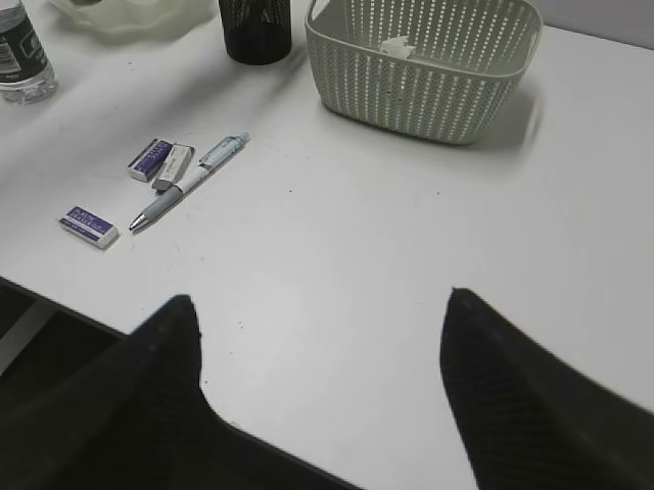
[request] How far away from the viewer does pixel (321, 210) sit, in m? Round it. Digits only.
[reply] 0.43
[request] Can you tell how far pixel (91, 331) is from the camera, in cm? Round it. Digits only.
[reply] 37
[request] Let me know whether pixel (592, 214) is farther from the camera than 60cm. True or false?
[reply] false
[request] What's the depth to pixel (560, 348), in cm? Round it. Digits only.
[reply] 36
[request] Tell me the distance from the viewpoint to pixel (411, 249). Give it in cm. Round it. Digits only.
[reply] 41
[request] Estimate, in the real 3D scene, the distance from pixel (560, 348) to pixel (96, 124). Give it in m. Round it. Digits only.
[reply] 0.46
